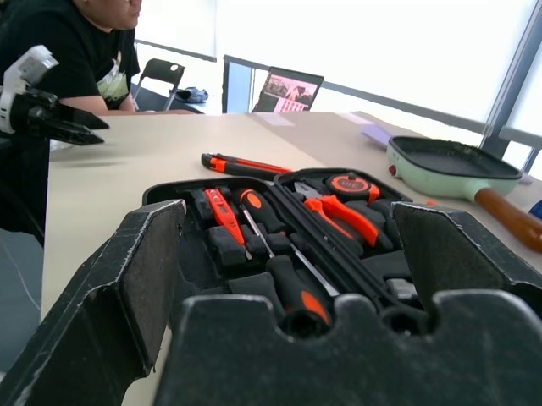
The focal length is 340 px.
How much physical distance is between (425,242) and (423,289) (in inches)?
0.50

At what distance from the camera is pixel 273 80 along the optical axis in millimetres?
1225

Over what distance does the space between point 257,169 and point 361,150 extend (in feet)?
0.831

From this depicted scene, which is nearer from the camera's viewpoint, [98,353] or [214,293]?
[98,353]

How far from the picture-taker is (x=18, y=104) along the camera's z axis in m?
0.427

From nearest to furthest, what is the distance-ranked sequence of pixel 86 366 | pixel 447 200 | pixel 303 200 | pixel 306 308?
pixel 86 366
pixel 306 308
pixel 303 200
pixel 447 200

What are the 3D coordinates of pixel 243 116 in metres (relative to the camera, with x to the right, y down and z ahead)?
(-0.061, -0.194, 0.782)

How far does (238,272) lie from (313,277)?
0.061 m

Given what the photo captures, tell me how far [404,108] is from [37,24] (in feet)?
3.172

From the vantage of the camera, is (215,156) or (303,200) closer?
(303,200)

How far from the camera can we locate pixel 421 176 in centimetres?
47.1

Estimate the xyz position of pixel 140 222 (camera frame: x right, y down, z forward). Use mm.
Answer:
(-28, 5, 72)

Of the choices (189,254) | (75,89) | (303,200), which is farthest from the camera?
(75,89)

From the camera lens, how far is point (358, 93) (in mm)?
1111

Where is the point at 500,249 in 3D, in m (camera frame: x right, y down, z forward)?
(0.044, 0.010, 0.064)

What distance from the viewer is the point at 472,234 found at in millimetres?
68

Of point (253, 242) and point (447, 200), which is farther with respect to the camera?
point (447, 200)

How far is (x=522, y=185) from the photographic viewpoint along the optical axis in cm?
55.4

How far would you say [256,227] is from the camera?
0.315 meters

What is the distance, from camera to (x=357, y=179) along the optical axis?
42.7cm

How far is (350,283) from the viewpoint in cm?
26.0

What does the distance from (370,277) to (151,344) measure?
221 mm

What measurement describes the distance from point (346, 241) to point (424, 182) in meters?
0.237
